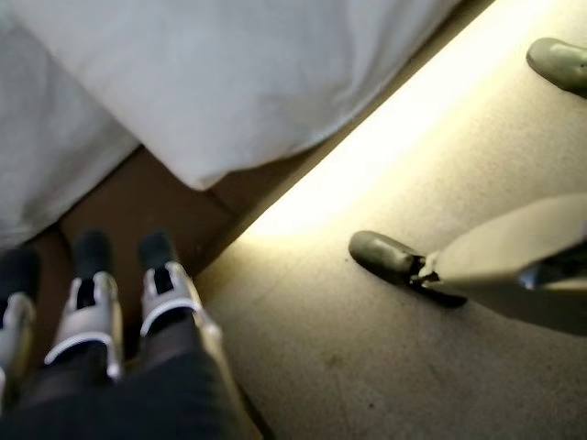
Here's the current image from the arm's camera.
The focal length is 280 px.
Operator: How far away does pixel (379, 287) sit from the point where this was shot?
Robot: approximately 492 millimetres
